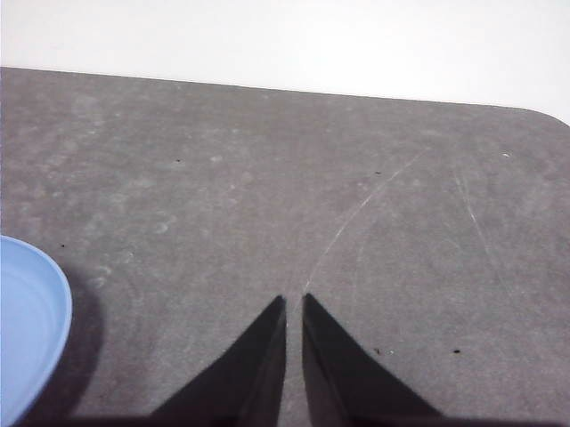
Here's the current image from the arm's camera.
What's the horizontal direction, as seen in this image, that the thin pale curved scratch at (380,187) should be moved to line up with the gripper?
left
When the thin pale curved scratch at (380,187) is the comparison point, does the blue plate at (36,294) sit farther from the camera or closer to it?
closer
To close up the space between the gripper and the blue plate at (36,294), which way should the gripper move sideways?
left
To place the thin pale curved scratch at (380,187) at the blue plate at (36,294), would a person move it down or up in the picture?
down
